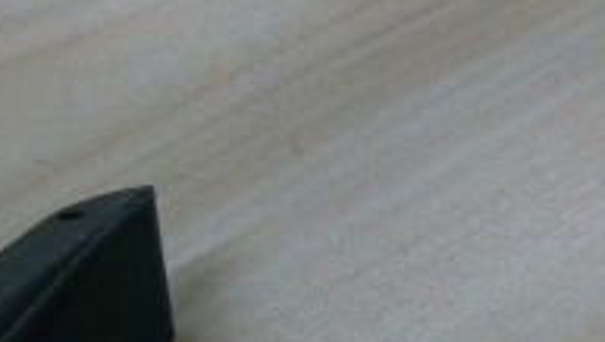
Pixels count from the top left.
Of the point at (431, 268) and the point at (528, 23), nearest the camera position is the point at (431, 268).
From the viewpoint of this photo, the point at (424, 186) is 13.2 cm away.
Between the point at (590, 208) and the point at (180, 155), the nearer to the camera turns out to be the point at (590, 208).
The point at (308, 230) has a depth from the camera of 13.2 cm.
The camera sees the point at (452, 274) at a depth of 12.3 cm.
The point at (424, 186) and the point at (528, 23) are 4.6 cm apart.
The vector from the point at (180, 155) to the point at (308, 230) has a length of 3.1 cm.
